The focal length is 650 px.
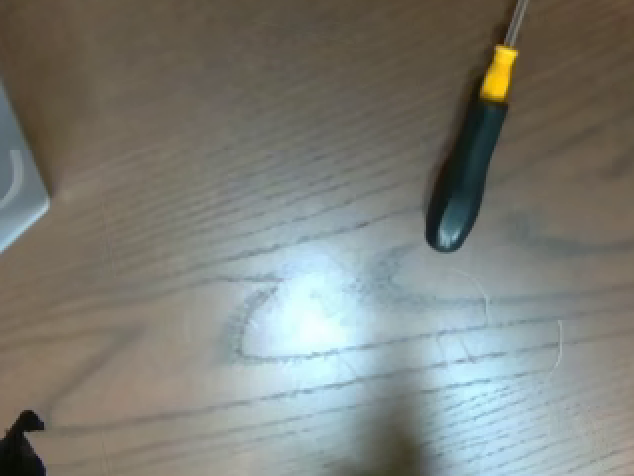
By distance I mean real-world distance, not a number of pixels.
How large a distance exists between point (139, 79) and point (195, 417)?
0.199 metres

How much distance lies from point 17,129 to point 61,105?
1.06 inches

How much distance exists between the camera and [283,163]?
1.063ft

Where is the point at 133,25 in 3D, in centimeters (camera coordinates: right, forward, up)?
(-8.5, 30.8, 9.9)

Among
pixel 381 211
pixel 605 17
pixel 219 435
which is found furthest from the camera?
pixel 219 435

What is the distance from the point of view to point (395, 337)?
35.3 centimetres

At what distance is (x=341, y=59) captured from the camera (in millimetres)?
301

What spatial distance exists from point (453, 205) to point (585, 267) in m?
0.080

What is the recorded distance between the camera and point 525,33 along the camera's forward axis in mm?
285

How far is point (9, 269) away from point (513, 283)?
27.5 cm

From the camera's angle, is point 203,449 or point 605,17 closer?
point 605,17

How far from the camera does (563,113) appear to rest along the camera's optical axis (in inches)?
11.64

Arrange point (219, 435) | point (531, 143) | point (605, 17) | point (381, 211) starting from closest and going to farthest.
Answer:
point (605, 17) < point (531, 143) < point (381, 211) < point (219, 435)

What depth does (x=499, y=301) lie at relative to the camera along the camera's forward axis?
0.336 m

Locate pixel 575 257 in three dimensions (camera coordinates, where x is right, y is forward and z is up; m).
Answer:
(0.131, 0.321, -0.010)

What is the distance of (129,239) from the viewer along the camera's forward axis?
1.154ft

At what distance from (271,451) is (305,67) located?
0.229m

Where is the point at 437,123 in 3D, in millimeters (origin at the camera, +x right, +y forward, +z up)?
(57, 306, 54)

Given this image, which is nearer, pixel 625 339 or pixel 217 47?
pixel 217 47

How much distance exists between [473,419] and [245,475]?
0.481 ft

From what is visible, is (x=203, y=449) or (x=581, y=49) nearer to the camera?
(x=581, y=49)

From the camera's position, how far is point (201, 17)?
0.994 ft

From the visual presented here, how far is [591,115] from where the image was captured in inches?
11.58
